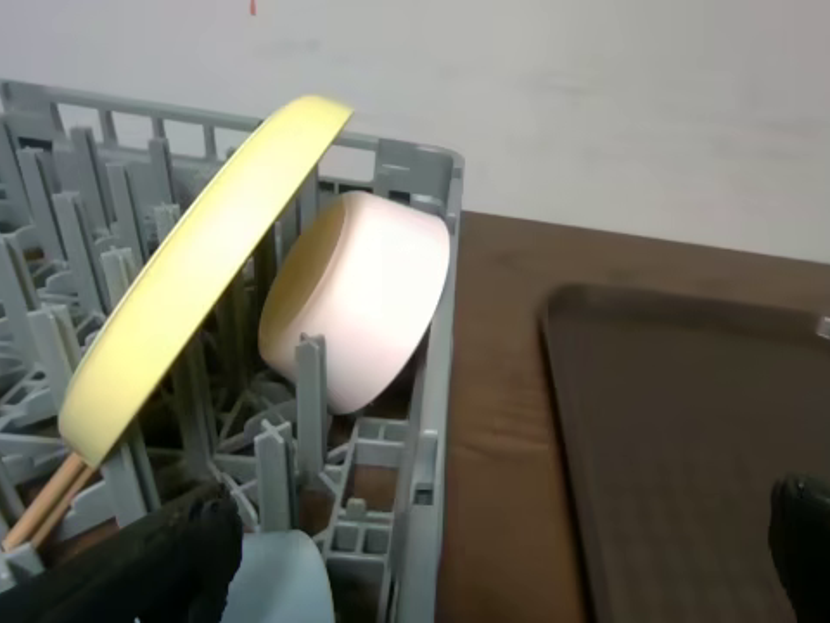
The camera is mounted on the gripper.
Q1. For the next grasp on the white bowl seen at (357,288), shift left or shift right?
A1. Left

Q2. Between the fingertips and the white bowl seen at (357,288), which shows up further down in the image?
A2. The fingertips

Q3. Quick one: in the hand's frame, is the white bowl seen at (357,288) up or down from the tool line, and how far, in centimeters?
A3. Down by 3.2cm

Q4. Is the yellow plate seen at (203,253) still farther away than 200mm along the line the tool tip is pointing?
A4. No

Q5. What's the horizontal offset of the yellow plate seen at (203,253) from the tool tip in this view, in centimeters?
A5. Left by 9.1cm

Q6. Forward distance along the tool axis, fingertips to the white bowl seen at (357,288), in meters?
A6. About 0.167m

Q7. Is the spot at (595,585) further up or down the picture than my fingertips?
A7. Down

